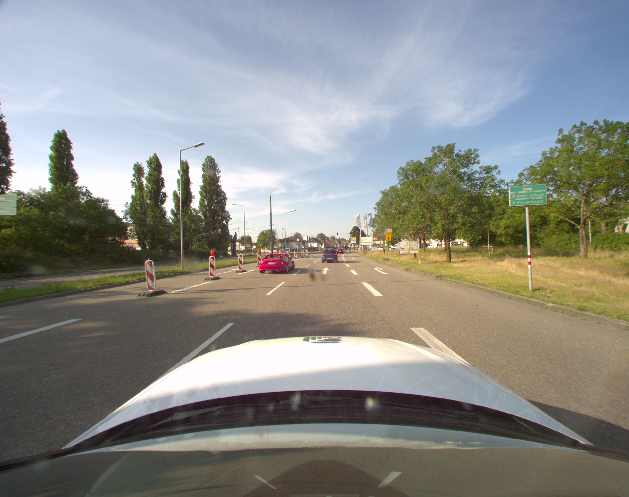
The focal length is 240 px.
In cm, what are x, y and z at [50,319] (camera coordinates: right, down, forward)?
(-613, 163, 538)

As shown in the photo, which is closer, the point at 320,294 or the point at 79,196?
the point at 320,294

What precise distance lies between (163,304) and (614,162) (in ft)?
70.0

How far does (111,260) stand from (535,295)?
3998 cm

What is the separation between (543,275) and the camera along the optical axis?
33.7 feet

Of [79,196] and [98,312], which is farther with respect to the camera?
[79,196]

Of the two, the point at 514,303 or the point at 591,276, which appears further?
the point at 591,276

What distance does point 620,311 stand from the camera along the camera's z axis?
4876 mm

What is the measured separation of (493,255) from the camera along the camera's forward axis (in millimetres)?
23108

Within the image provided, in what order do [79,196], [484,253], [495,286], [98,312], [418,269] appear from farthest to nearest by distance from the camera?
[79,196]
[484,253]
[418,269]
[495,286]
[98,312]

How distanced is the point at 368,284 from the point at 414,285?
1826 millimetres

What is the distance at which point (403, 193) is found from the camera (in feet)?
63.3

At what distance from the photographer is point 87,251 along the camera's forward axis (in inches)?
1156

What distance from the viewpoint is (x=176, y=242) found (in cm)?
4328

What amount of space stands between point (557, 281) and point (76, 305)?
1620 cm

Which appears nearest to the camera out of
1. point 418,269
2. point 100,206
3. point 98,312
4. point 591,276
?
point 98,312

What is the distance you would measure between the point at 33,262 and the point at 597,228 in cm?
6042

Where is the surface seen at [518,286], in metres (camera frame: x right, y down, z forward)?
(6.96, 1.34, 8.19)

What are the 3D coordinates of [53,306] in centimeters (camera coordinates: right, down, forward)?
(-757, 166, 670)

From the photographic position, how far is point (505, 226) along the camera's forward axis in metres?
40.1

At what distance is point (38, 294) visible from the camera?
766 cm

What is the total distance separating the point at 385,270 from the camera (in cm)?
1560

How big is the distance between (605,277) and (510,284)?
447cm
